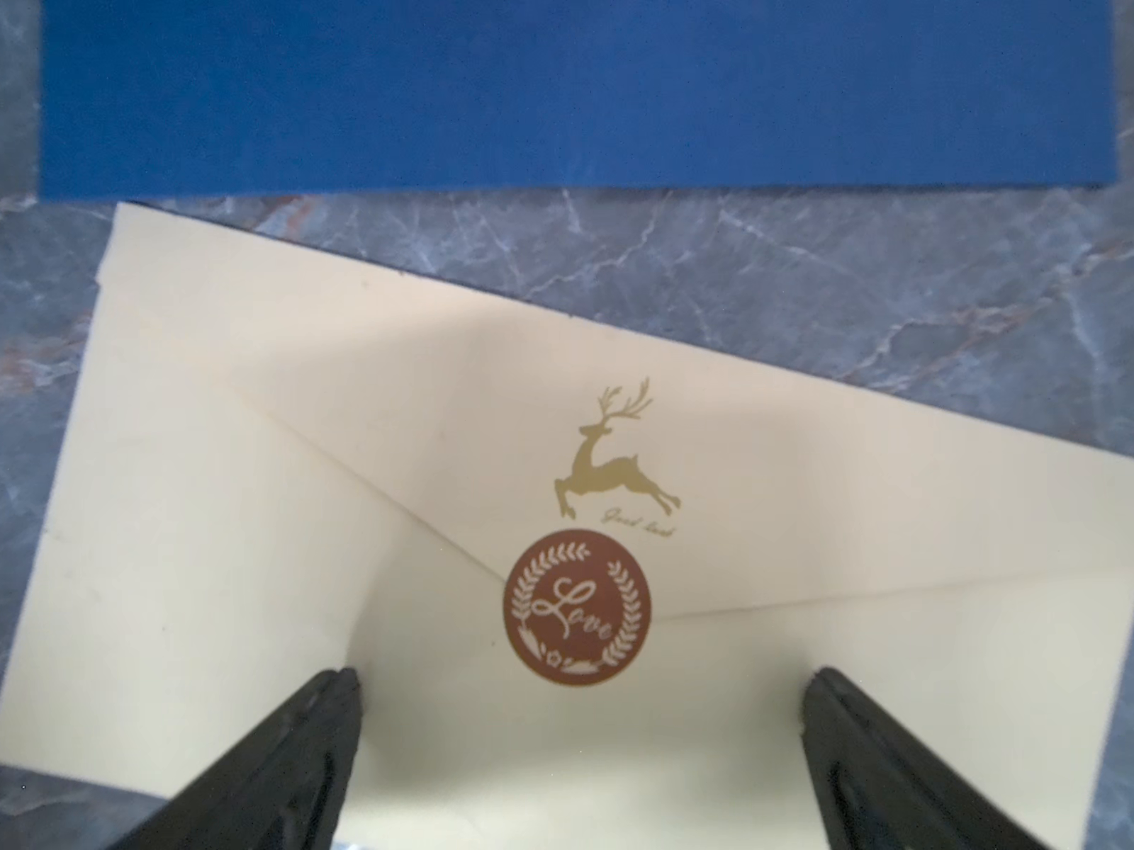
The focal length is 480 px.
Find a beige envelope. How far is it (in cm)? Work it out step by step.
Pixel: (427, 514)
Endpoints: (54, 481), (1107, 730)
Size in pixels = √((1107 − 54)² + (730 − 481)²) = 1082 px
Actual size ≈ 22.3 cm
Distance = focal length × actual size / size in pixels = 480 × 22.3 / 1082 = 9.9 cm
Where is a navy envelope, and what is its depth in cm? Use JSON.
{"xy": [577, 95], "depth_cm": 9.7}
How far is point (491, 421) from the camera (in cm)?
9.8
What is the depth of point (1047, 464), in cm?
9.8
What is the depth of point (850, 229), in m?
0.098
